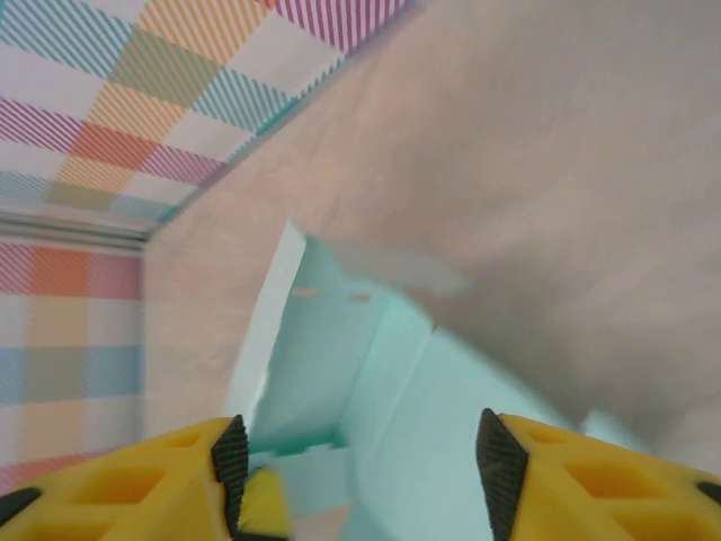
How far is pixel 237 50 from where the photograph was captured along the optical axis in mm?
432

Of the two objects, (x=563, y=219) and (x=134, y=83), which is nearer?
(x=563, y=219)

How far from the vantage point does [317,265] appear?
8.71 inches

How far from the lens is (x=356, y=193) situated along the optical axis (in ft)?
1.328

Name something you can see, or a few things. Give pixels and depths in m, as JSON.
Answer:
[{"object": "paper box", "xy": [339, 338], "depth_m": 0.273}]

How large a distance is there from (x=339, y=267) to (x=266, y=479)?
14.8 centimetres

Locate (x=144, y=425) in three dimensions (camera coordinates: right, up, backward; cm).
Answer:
(-35.2, -25.6, -73.4)

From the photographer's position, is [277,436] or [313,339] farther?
[277,436]

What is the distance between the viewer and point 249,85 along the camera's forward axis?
1.579ft

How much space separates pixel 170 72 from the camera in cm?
45.2

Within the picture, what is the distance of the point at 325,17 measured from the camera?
0.404 meters

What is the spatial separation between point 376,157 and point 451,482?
26.2cm

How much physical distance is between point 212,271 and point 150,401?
0.284 meters

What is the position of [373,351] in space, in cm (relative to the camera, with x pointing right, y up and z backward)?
(1.3, -5.5, -30.6)

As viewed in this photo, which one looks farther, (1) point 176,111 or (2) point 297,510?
(1) point 176,111

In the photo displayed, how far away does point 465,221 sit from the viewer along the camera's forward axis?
0.317 metres

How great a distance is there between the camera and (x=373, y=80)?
0.402 m

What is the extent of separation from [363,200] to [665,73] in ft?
0.756
